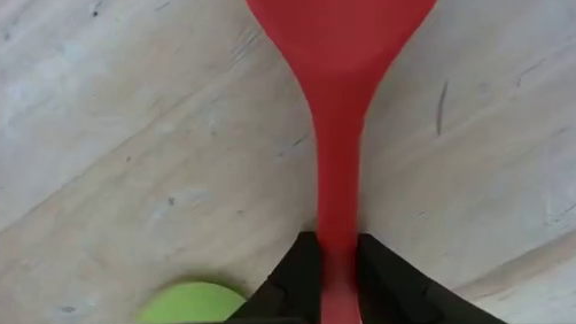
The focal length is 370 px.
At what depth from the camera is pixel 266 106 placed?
8.5cm

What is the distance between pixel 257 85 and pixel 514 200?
70mm

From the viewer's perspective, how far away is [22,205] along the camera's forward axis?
9.4cm

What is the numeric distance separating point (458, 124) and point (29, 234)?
11.1 cm

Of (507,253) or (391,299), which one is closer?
(391,299)

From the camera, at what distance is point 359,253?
90 millimetres

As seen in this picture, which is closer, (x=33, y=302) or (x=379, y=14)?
(x=379, y=14)

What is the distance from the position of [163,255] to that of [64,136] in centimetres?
3.8

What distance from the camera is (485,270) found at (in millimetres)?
99

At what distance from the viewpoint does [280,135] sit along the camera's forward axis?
0.087 meters

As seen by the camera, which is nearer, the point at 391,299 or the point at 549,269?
the point at 391,299

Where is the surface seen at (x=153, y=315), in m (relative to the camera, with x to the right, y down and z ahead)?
(-0.038, 0.044, 0.105)

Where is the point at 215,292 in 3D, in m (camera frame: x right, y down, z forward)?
(-0.020, 0.036, 0.102)

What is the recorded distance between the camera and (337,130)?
0.085 meters

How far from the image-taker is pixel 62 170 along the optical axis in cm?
9.1

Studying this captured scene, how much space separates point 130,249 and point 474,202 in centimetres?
9.0

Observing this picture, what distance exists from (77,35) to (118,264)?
0.189ft

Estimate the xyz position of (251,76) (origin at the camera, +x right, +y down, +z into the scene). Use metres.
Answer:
(-0.008, -0.019, 0.083)

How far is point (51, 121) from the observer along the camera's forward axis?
8.7cm

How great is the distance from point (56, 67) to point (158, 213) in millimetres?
39

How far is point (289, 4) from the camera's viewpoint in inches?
3.06
